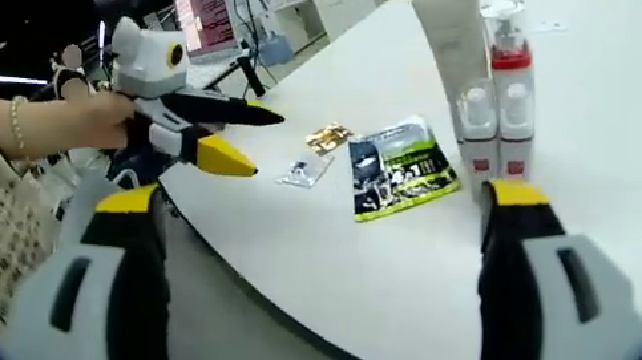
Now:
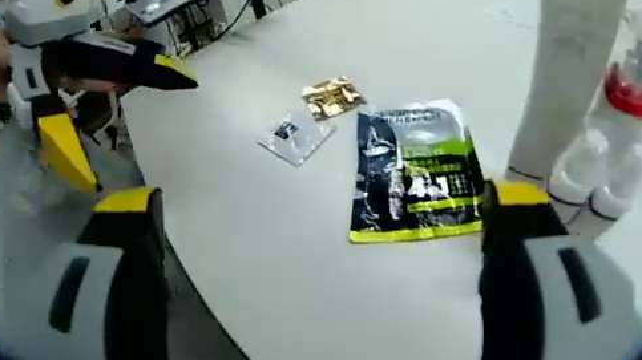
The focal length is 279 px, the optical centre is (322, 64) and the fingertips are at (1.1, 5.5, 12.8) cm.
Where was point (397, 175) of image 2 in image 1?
[382, 173]
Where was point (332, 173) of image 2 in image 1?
[336, 184]
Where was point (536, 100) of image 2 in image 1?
[446, 88]
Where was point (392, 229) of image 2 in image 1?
[383, 206]
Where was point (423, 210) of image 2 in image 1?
[403, 189]
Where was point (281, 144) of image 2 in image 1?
[295, 176]
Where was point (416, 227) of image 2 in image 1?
[400, 201]
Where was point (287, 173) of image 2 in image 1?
[303, 193]
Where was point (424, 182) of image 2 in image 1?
[401, 172]
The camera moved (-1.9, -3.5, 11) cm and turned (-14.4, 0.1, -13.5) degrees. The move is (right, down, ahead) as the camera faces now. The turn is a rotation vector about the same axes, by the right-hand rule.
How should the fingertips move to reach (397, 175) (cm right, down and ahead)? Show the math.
Same point in image 1: (382, 173)
Lens distortion: small
Corrected for the turn = (382, 173) rotated by (14.4, -0.1, 13.5) degrees = (360, 108)
Shift in y = 108 - 175 = -67 px
Pixels from centre = 108 - 64 = 44 px
Depth = (focal length * move down - pixels from centre * move ahead) / shift = (279 * (-3.5) - 44 * 11) / (-67) = (-976.5 - 484) / (-67) = -1460.5 / (-67) = 21.8 cm
Right of the camera: about 6.4 cm
Down from the camera: about 9.5 cm
Offset = (right, down, depth) - fingertips = (6.4, 9.5, 21.8) - (1.1, 5.5, 12.8) = (5.3, 4.0, 9.0) cm
Would the fingertips close on that exact spot? no
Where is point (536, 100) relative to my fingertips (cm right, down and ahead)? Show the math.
Same point in image 1: (446, 88)
Lens distortion: too large to triangulate
Depth: about 13.7 cm
Right of the camera: about 13.5 cm
Down from the camera: about 2.3 cm
Offset = (right, down, depth) - fingertips = (13.5, 2.3, 13.7) - (1.1, 5.5, 12.8) = (12.4, -3.2, 0.9) cm
Would the fingertips close on that exact spot? no
